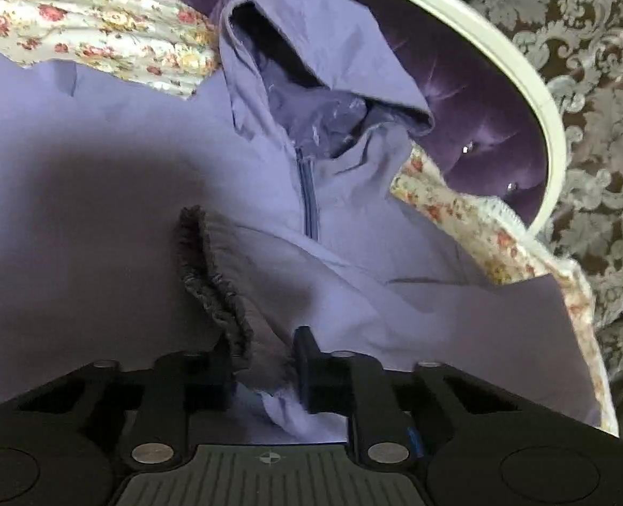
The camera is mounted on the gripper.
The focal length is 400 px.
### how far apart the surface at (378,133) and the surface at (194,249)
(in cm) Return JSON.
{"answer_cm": 22.1}

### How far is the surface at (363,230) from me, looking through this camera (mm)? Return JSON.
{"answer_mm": 268}

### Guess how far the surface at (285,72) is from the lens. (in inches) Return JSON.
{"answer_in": 12.5}

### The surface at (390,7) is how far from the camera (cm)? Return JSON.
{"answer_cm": 39.2}

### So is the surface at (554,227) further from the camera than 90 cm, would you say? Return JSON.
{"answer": false}

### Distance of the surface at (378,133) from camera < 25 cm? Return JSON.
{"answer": false}

